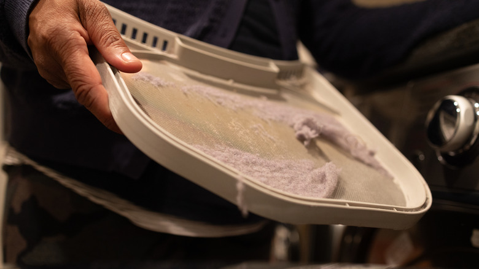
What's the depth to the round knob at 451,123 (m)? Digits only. 0.412
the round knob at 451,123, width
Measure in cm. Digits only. 6.4
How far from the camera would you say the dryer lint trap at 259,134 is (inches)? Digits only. 13.8
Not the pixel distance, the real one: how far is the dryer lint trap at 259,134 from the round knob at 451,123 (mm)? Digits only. 221
